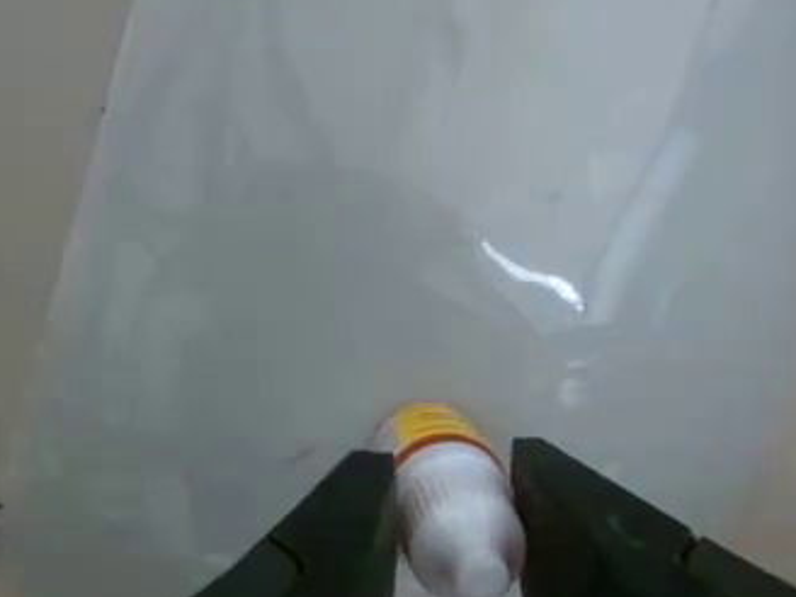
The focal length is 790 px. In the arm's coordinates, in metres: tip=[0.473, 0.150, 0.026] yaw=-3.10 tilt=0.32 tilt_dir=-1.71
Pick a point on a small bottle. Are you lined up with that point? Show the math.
Small bottle: at (445, 508)
Spot straight below the gripper: (451, 467)
Gap right in the picture ≈ -0.002 m
Gap up in the picture ≈ -0.002 m
Picture right, in the arm's axes = (cos(yaw), sin(yaw)) = (cos(-3.10), sin(-3.10)) = (-0.999, -0.042)
Picture up, in the arm's axes = (-sin(yaw), cos(yaw)) = (0.042, -0.999)
Move = gap right × picture right + gap up × picture up = -0.002 × (-0.999, -0.042) + (-0.002) × (0.042, -0.999) = (0.002, 0.002) m
Goal = tip + move = (0.473, 0.150) + (0.002, 0.002) = (0.475, 0.152) m
Length of the move = √(0.002² + 0.002²) = 0.003 m
Lined up (within 0.02 m)? 0.003 < 0.02, so yes
